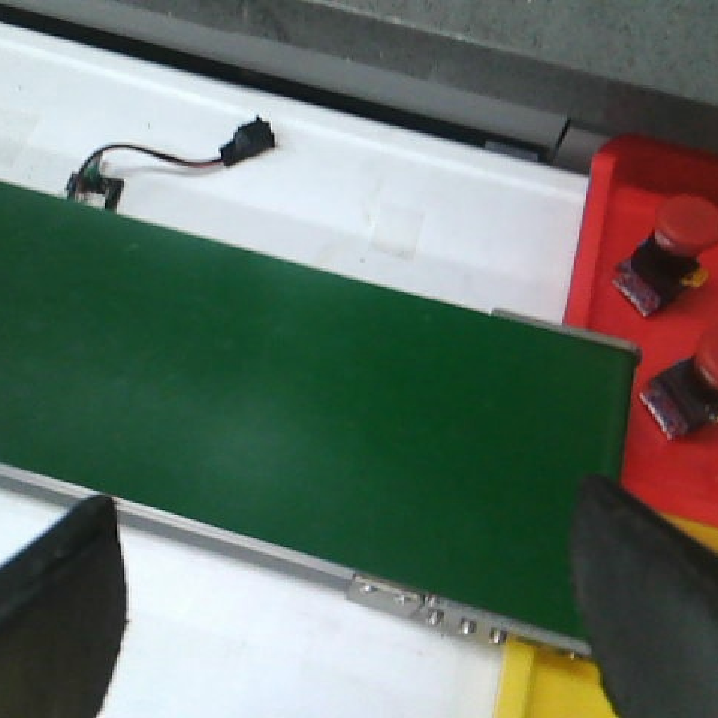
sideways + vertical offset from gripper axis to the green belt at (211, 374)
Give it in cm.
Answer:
6.6 cm left and 7.2 cm down
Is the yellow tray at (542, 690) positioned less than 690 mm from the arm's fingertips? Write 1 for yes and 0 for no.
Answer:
1
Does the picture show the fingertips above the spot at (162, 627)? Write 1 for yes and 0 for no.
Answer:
1
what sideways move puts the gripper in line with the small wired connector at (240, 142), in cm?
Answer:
6.9 cm left
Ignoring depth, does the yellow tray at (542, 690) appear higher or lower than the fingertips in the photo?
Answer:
lower
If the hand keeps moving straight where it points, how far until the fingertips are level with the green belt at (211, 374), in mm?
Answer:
238 mm
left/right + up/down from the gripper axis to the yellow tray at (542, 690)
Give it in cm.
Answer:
9.8 cm right and 22.0 cm down
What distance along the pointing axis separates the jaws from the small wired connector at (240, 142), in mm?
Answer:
422 mm
